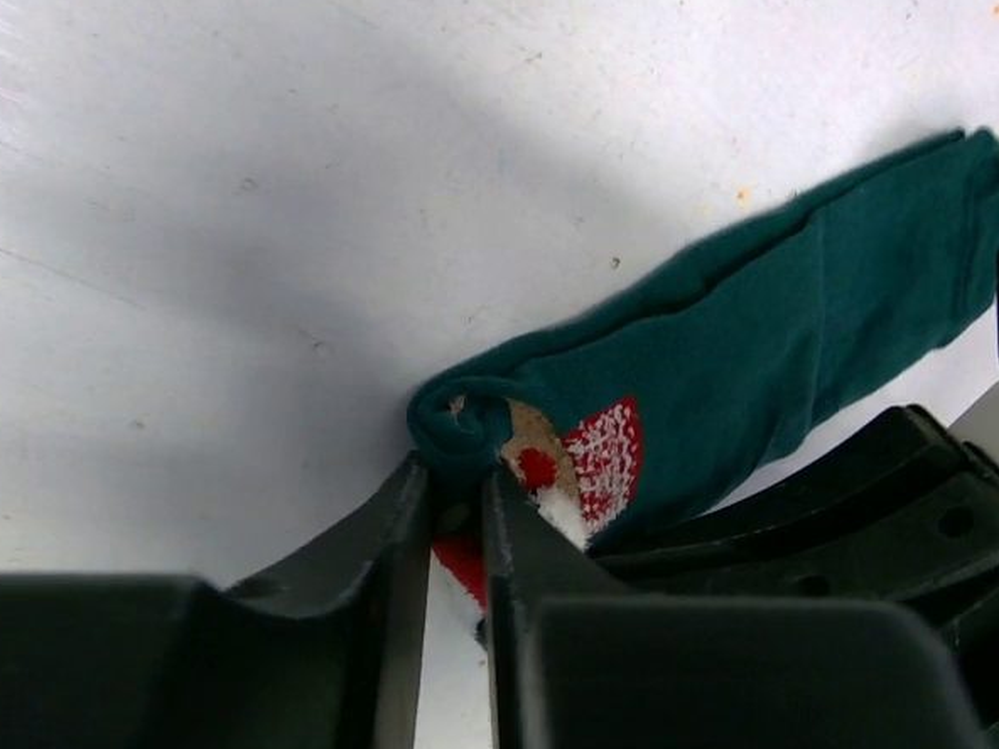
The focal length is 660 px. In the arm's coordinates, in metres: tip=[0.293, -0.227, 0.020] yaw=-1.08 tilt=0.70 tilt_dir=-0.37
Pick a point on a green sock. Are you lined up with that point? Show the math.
Green sock: at (758, 324)
Spot straight below the gripper: (459, 467)
Gap right in the image ≈ 0.100 m
Gap up in the image ≈ 0.016 m
Image right, in the arm's axes = (cos(yaw), sin(yaw)) = (cos(-1.08), sin(-1.08)) = (0.471, -0.882)
Image up, in the arm's axes = (-sin(yaw), cos(yaw)) = (0.882, 0.471)
Move = gap right × image right + gap up × image up = 0.100 × (0.471, -0.882) + 0.016 × (0.882, 0.471) = (0.061, -0.081) m
Target = tip + move = (0.293, -0.227) + (0.061, -0.081) = (0.354, -0.308) m
Distance to move = √(0.061² + (-0.081)²) = 0.101 m
Lined up (within 0.02 m)? 0.101 ≥ 0.02, so no
